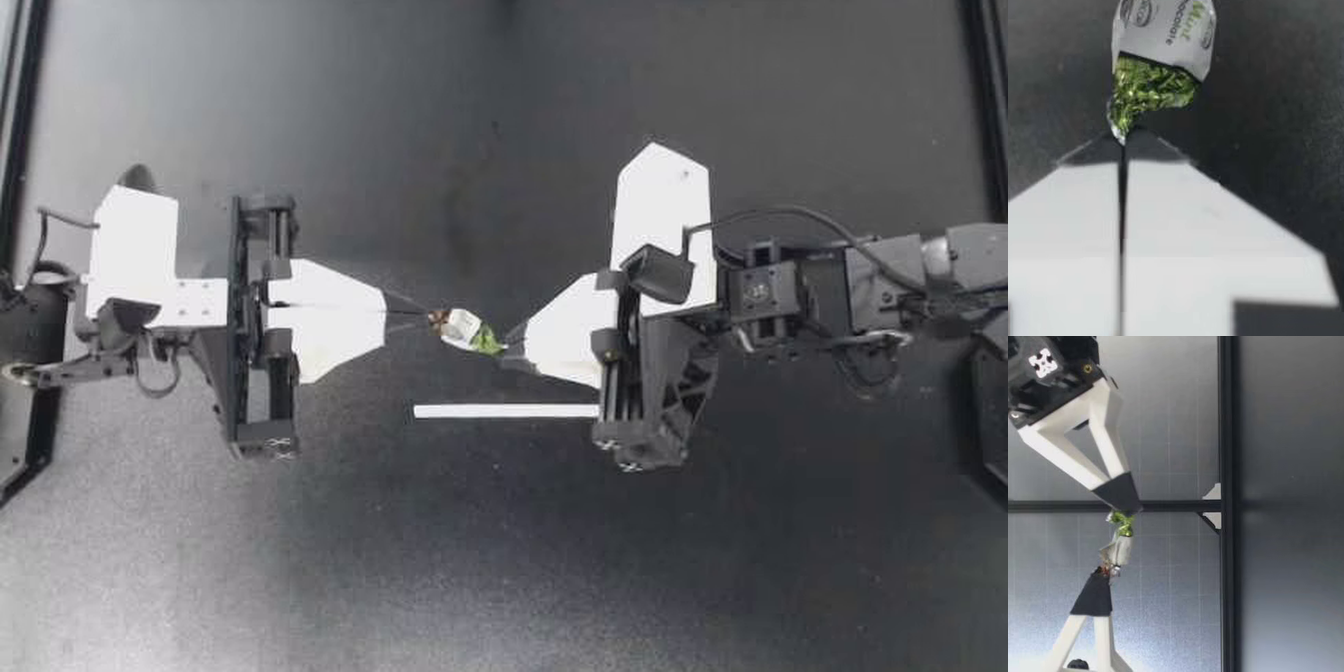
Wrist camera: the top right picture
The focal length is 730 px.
The estimated depth of the spot at (1059, 155) from the camera is 0.385 metres.
The range from the camera to the spot at (1046, 32) is 0.420 metres.
The camera sees the spot at (1258, 114) at a depth of 0.375 metres.
Measured from the camera, the spot at (1028, 167) is 0.386 metres away.
